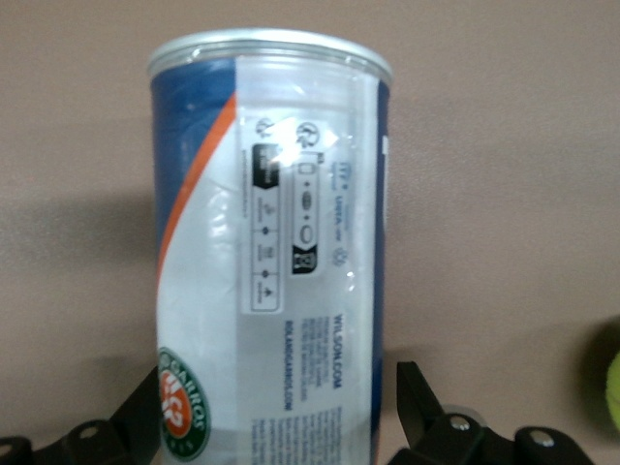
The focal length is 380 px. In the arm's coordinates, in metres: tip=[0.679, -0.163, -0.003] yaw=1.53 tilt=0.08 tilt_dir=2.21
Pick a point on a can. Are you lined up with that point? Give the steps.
Can: pixel (270, 253)
Where the gripper would land: (287, 369)
Offset right in the image ≈ -0.003 m
Offset up in the image ≈ 0.059 m
Image right, in the arm's axes = (cos(yaw), sin(yaw)) = (cos(1.53), sin(1.53)) = (0.041, 0.999)
Image up, in the arm's axes = (-sin(yaw), cos(yaw)) = (-0.999, 0.041)
Move = offset right * image right + offset up * image up = -0.003 * (0.041, 0.999) + 0.059 * (-0.999, 0.041) = (-0.059, -0.001) m
Goal = tip + move = (0.679, -0.163) + (-0.059, -0.001) = (0.620, -0.164) m
Length of the move = sqrt((-0.059)^2 + (-0.001)^2) = 0.059 m
Lined up (within 0.02 m)? 0.059 >= 0.02, so no
